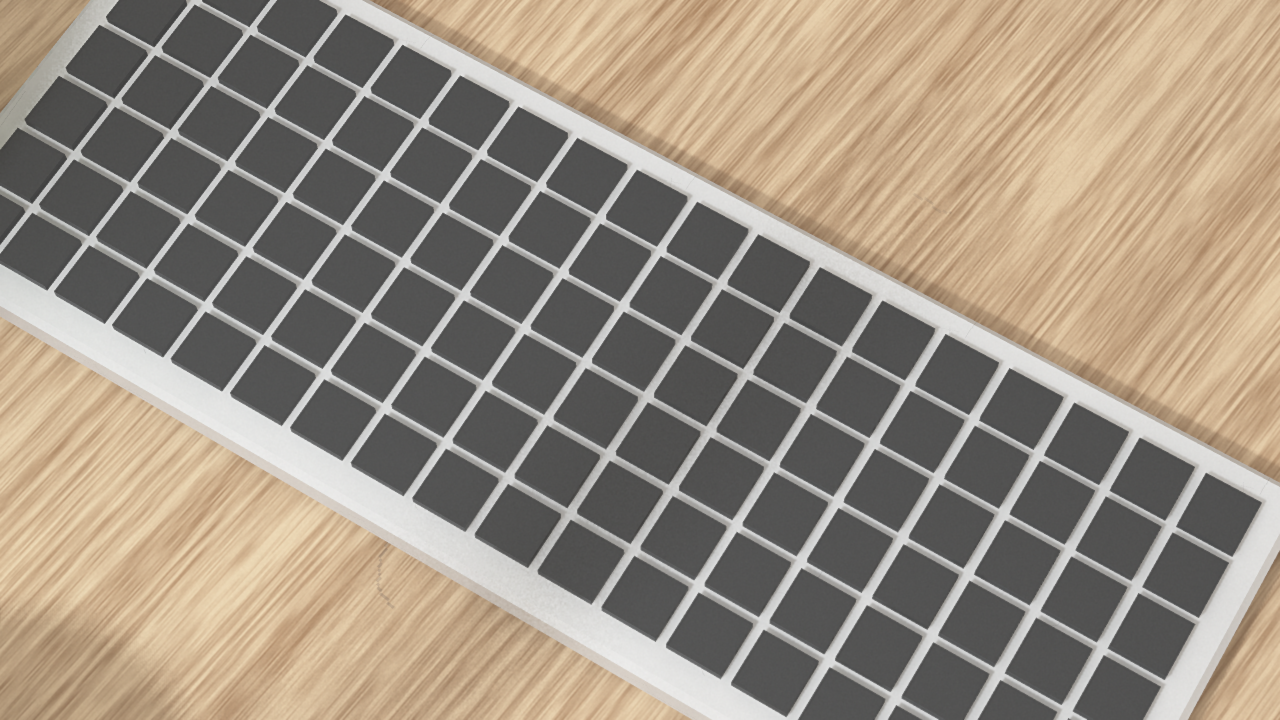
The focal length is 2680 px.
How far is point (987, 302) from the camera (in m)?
0.728
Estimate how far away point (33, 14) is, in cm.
76.8
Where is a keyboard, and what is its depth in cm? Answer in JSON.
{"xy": [606, 380], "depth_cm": 70.1}
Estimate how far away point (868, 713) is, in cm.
66.4
